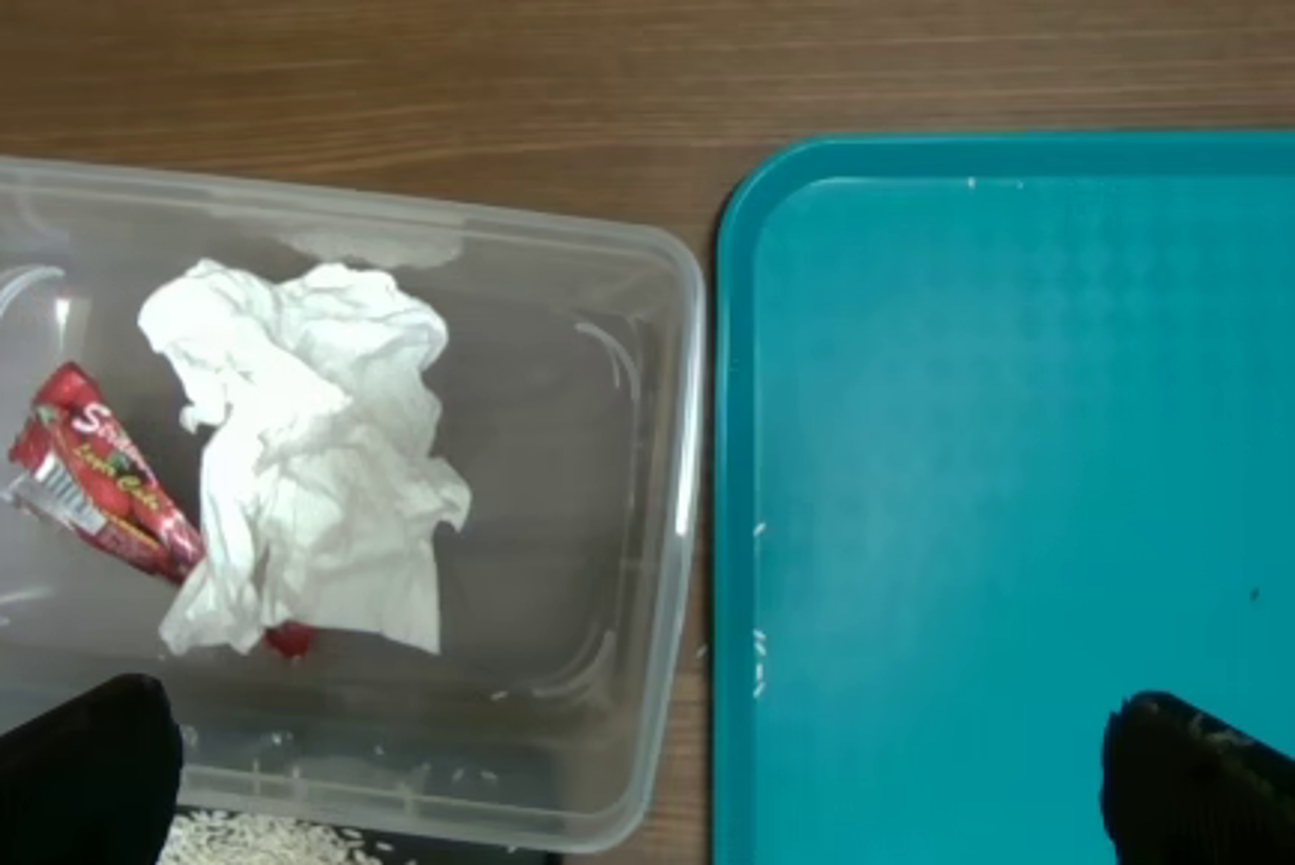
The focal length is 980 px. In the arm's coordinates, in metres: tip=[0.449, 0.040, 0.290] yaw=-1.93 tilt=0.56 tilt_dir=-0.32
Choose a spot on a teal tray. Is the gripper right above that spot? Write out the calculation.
Teal tray: at (1072, 336)
Going straight down, the gripper lands at: (659, 567)
Gap right in the picture ~ 0.163 m
Gap up in the picture ~ 0.084 m
Picture right, in the arm's axes = (cos(yaw), sin(yaw)) = (cos(-1.93), sin(-1.93)) = (-0.352, -0.936)
Picture up, in the arm's axes = (-sin(yaw), cos(yaw)) = (0.936, -0.352)
Move = gap right * picture right + gap up * picture up = 0.163 * (-0.352, -0.936) + 0.084 * (0.936, -0.352) = (0.021, -0.182) m
Goal = tip + move = (0.449, 0.040) + (0.021, -0.182) = (0.470, -0.142) m
Length of the move = sqrt(0.021**2 + (-0.182)**2) = 0.183 m
Lined up (within 0.02 m)? 0.183 >= 0.02, so no
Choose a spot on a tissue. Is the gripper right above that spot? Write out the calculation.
Tissue: at (300, 354)
Going straight down, the gripper lands at: (659, 567)
Gap right in the picture ~ -0.130 m
Gap up in the picture ~ 0.070 m
Picture right, in the arm's axes = (cos(yaw), sin(yaw)) = (cos(-1.93), sin(-1.93)) = (-0.352, -0.936)
Picture up, in the arm's axes = (-sin(yaw), cos(yaw)) = (0.936, -0.352)
Move = gap right * picture right + gap up * picture up = -0.130 * (-0.352, -0.936) + 0.070 * (0.936, -0.352) = (0.111, 0.097) m
Goal = tip + move = (0.449, 0.040) + (0.111, 0.097) = (0.560, 0.137) m
Length of the move = sqrt(0.111**2 + 0.097**2) = 0.147 m
Lined up (within 0.02 m)? 0.147 >= 0.02, so no
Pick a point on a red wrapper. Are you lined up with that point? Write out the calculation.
Red wrapper: at (88, 489)
Going straight down, the gripper lands at: (659, 567)
Gap right in the picture ~ -0.209 m
Gap up in the picture ~ 0.021 m
Picture right, in the arm's axes = (cos(yaw), sin(yaw)) = (cos(-1.93), sin(-1.93)) = (-0.352, -0.936)
Picture up, in the arm's axes = (-sin(yaw), cos(yaw)) = (0.936, -0.352)
Move = gap right * picture right + gap up * picture up = -0.209 * (-0.352, -0.936) + 0.021 * (0.936, -0.352) = (0.093, 0.188) m
Goal = tip + move = (0.449, 0.040) + (0.093, 0.188) = (0.542, 0.228) m
Length of the move = sqrt(0.093**2 + 0.188**2) = 0.210 m
Lined up (within 0.02 m)? 0.210 >= 0.02, so no
